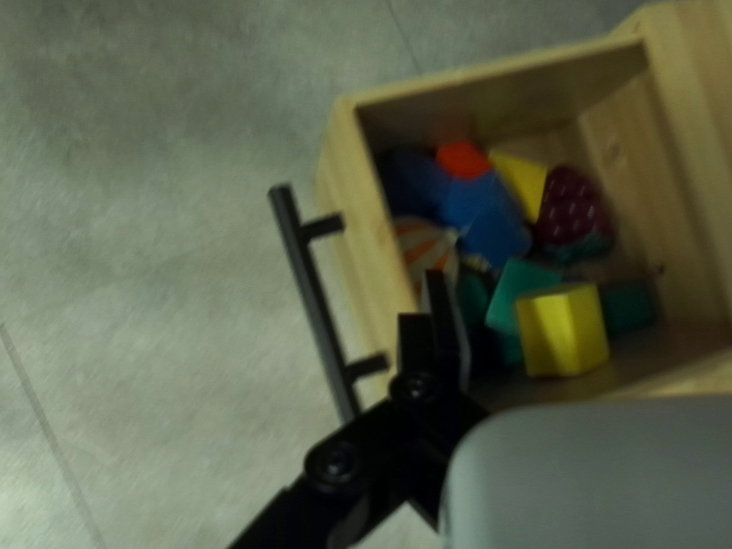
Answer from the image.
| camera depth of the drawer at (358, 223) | 0.24 metres |
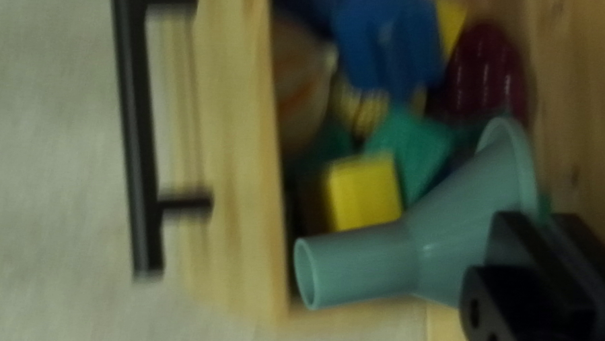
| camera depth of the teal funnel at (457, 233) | 0.16 metres |
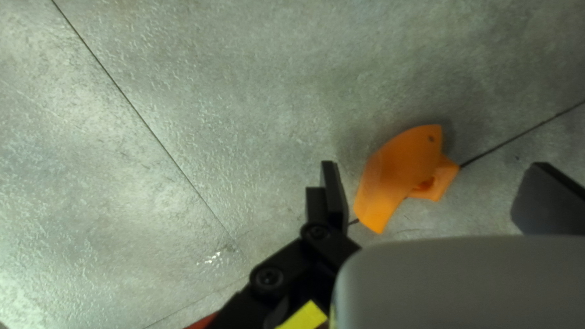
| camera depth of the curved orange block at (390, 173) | 0.15 metres |
